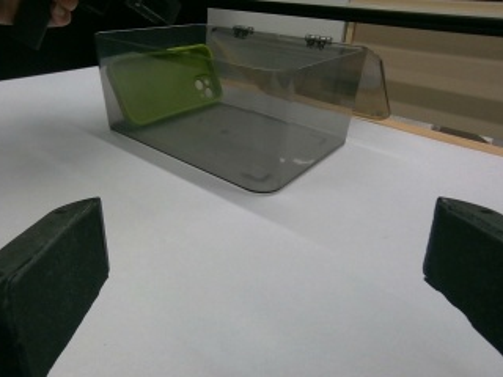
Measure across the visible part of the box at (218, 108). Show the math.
True span ≈ 34.3 cm
Edges: (106, 103), (385, 116)
Span in pixels = sqrt((385 - 106)^2 + (116 - 103)^2) = 279 px
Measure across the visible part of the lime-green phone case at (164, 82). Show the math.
True span ≈ 5.2 cm
Edges: (155, 52), (174, 114)
Span in pixels = sqrt((174 - 155)^2 + (114 - 52)^2) = 65 px
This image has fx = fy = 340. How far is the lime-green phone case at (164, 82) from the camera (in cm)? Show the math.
Distance = focal length * true span / span in pixels = 340 * 5.2 / 65 = 27.2 cm
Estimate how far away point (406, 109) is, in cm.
139.1
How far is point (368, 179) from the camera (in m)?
0.30
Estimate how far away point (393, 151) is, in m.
0.36
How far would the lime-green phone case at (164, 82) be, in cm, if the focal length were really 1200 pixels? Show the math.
Distance = focal length * true span / span in pixels = 1200 * 5.2 / 65 = 96.0 cm
